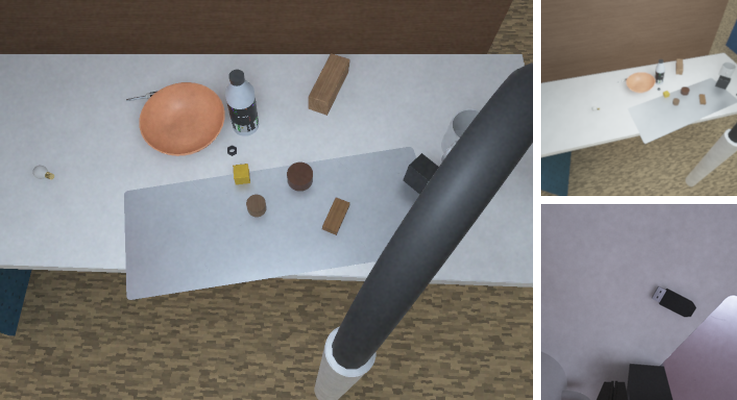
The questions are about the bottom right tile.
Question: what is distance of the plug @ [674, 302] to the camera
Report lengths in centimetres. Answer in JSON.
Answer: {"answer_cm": 22.9}

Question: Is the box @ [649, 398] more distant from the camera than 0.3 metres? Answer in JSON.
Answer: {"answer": false}

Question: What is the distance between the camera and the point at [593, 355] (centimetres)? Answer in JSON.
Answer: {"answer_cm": 25.0}

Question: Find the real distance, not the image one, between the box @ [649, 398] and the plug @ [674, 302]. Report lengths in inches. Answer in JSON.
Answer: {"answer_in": 3.6}

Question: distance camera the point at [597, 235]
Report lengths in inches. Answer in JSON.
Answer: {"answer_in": 8.5}

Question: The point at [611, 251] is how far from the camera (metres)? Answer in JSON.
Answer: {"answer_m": 0.220}

